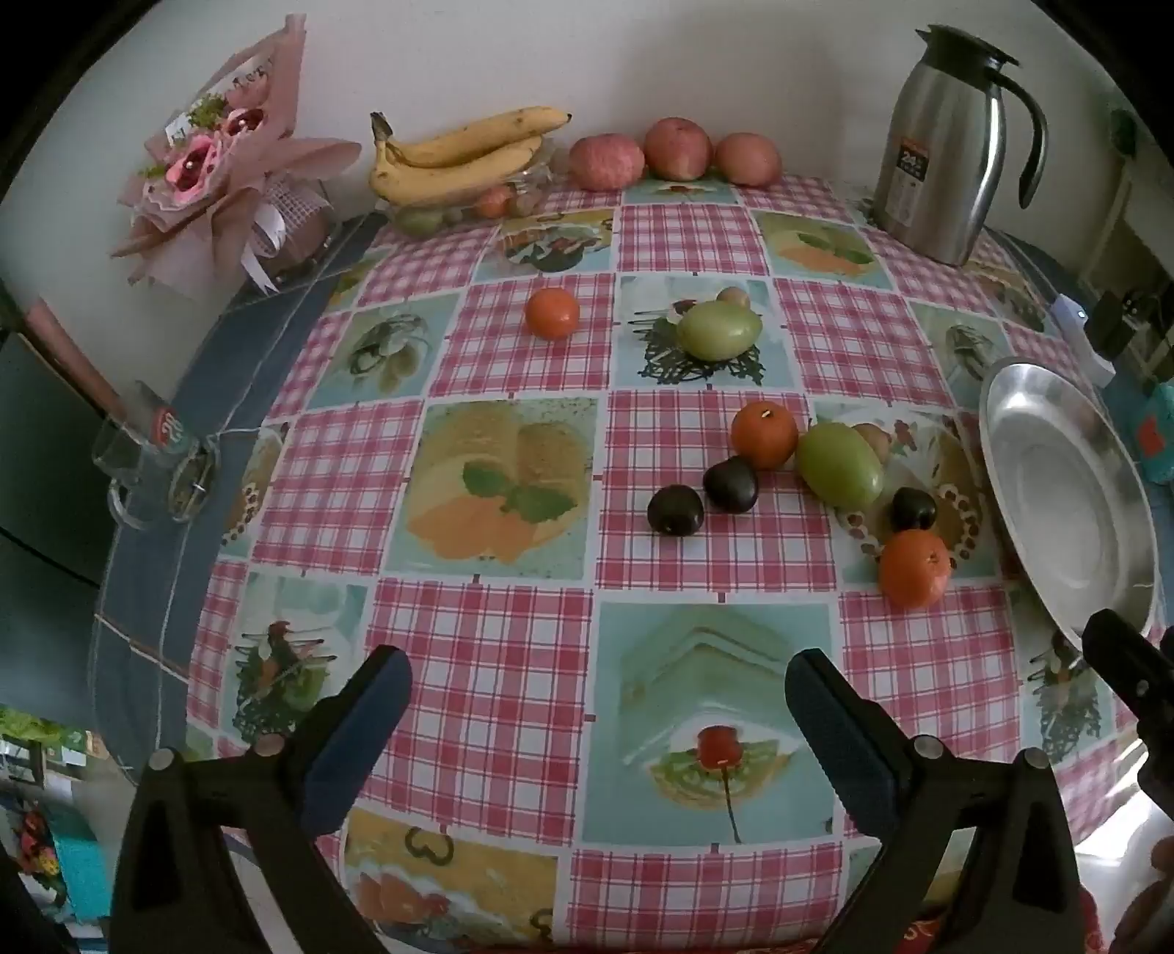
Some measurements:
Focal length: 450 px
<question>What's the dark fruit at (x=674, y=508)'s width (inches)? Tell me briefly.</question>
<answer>The dark fruit at (x=674, y=508) has a width of 1.0 in.</answer>
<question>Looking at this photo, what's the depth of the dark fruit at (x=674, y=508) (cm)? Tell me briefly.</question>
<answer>The estimated depth of the dark fruit at (x=674, y=508) from the camera is 20.9 cm.</answer>
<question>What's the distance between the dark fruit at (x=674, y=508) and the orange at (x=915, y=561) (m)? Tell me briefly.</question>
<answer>Going straight from the dark fruit at (x=674, y=508) to the orange at (x=915, y=561) covers 0.120 m.</answer>
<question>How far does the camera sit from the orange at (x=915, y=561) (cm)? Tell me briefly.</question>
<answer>The camera sees the orange at (x=915, y=561) at a depth of 17.0 cm.</answer>
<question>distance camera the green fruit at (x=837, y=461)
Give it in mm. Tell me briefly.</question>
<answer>Along the camera's viewing axis, the green fruit at (x=837, y=461) is 194 mm out.</answer>
